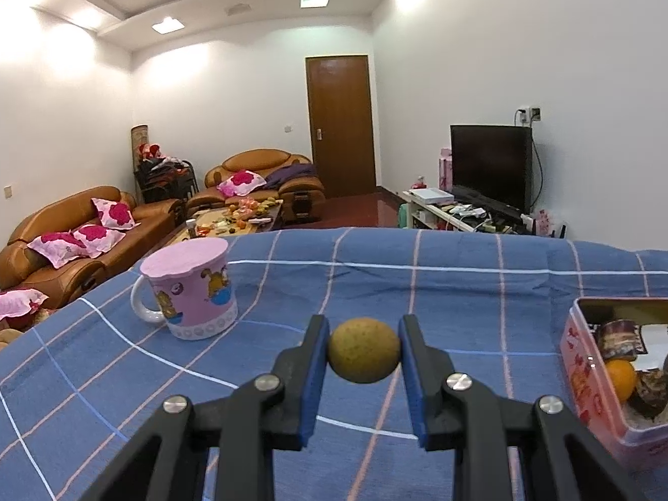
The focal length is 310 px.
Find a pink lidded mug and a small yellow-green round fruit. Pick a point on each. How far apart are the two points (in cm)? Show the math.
Pink lidded mug: pixel (187, 293), depth ≈ 25.7 cm
Small yellow-green round fruit: pixel (363, 350), depth ≈ 10.2 cm
Offset in the image plane ≈ 16.7 cm
Depth offset = 25.7 - 10.2 = 15.5 cm
Total distance = √(offset in the image plane² + depth offset²) = √(16.7² + 15.5²) = 22.8 cm
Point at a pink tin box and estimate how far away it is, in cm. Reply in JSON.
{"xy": [592, 399], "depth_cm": 14.1}
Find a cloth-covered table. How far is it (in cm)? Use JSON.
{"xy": [421, 274], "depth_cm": 30.8}
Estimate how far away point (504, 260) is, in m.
0.293
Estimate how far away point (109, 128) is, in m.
2.769
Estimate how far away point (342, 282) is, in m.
0.330
